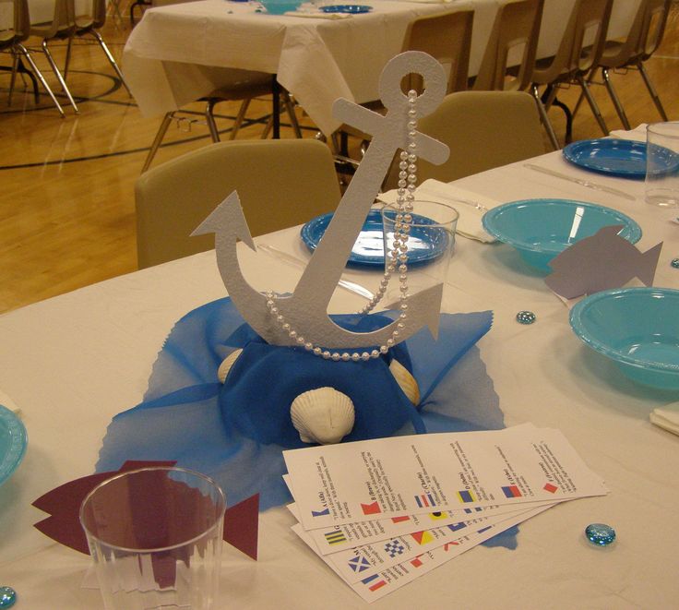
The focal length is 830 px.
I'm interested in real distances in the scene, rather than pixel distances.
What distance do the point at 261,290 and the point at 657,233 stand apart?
70 cm

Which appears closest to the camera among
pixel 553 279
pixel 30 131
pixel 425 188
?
pixel 553 279

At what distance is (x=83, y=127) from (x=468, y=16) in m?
2.54

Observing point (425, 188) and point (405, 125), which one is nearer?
point (405, 125)

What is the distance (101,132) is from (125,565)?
4.37 metres

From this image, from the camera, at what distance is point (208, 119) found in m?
3.47

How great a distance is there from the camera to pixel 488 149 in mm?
2084

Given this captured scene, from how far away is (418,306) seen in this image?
2.90ft

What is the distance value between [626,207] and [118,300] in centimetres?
94

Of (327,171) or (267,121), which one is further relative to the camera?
(267,121)

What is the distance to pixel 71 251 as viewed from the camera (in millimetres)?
3055

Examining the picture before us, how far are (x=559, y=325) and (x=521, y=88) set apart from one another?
2.73m

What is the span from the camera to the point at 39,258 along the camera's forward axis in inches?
118

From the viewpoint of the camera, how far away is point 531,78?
3.69 meters

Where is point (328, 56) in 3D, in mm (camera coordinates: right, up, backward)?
(-37, 864, -2889)

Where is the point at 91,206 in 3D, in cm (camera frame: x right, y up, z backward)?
(-105, 42, -351)

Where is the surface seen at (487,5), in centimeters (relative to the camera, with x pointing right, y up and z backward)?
(62, 126, -349)

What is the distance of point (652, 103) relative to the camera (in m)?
5.53

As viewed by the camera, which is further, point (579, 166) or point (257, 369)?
point (579, 166)

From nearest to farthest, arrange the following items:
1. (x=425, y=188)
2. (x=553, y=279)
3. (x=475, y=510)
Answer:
1. (x=475, y=510)
2. (x=553, y=279)
3. (x=425, y=188)

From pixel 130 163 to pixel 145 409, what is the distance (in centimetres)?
339

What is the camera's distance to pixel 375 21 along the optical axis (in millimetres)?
3068

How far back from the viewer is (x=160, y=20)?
3107mm
